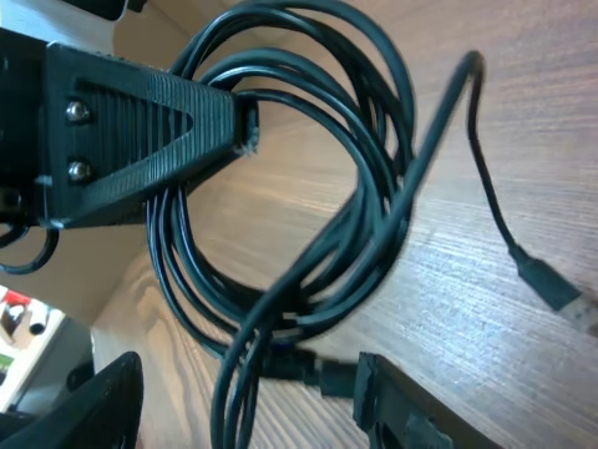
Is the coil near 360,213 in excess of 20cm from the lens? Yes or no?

no

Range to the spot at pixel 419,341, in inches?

roughly 10.8in

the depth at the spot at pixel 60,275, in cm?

roughly 82.4cm

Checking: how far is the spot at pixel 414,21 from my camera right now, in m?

roughly 0.495m

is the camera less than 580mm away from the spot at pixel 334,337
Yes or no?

yes

